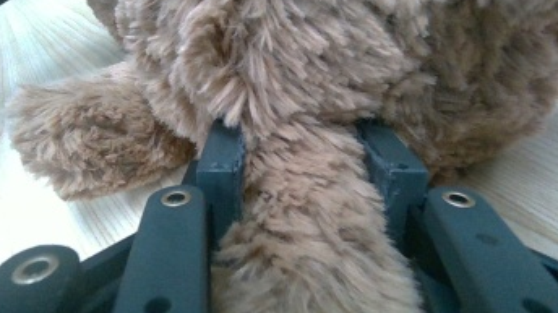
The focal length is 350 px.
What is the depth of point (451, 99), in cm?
8.8
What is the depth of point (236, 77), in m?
0.080
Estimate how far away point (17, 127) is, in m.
0.126
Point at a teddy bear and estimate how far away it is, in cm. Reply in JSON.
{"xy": [312, 235], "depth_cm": 6.7}
